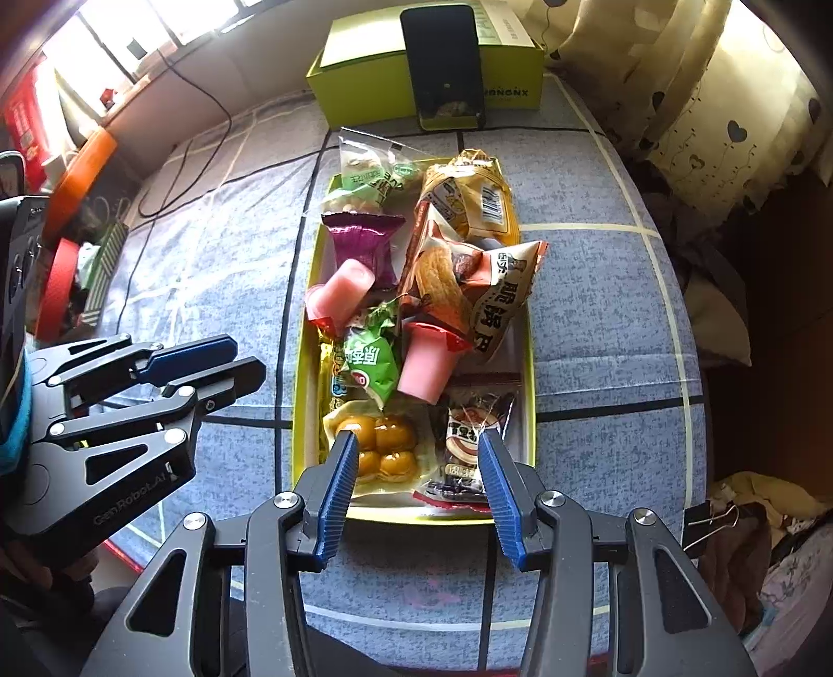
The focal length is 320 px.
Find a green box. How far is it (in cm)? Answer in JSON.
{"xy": [348, 97], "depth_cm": 28.8}
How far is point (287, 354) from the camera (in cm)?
25.3
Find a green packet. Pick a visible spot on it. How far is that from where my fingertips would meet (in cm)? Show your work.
Where the fingertips would meet: at (418, 442), depth ≈ 12.9 cm
Green packet: at (371, 365), depth ≈ 19.0 cm
Ahead = object depth − fingertip depth = 19.0 − 12.9 = 6.1 cm
Right of the fingertips ≈ -2.8 cm
Down from the fingertips ≈ -3.0 cm
Total distance = √(ahead² + right² + down²) = √(6.1² + (-2.8)² + (-3.0)²) = 7.4 cm
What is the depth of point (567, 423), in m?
0.200
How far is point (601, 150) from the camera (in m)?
0.261
